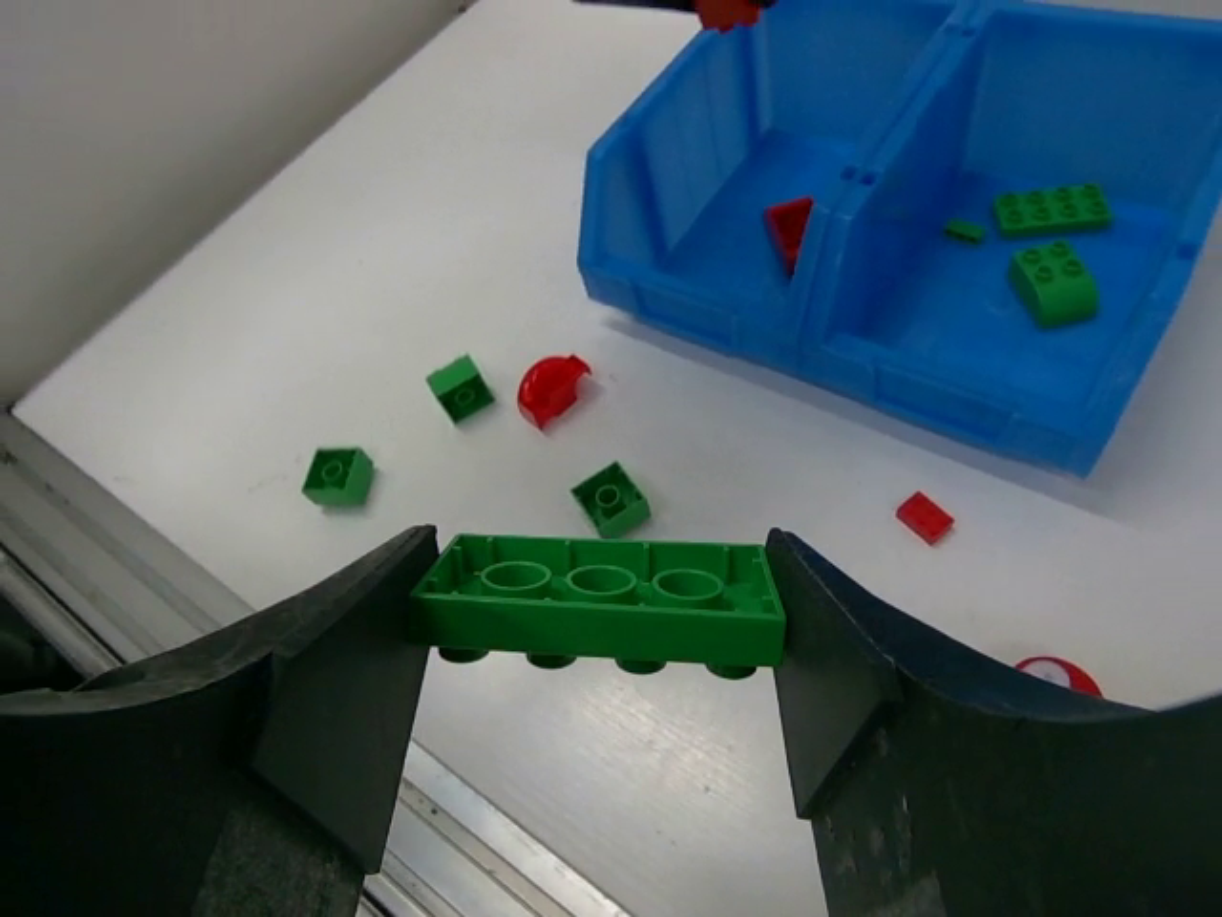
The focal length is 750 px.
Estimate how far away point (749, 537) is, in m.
0.404
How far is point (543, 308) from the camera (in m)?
0.527
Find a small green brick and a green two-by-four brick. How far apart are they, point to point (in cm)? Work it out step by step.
Small green brick: pixel (455, 383), depth ≈ 46.6 cm
Green two-by-four brick: pixel (541, 597), depth ≈ 13.0 cm
Gap in the image plane ≈ 11.5 cm
Depth gap = 46.6 - 13.0 = 33.6 cm
Distance = √(gap in the image plane² + depth gap²) = √(11.5² + 33.6²) = 35.5 cm
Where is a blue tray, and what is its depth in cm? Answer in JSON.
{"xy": [902, 113], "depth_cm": 39.7}
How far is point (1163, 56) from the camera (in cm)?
40.2
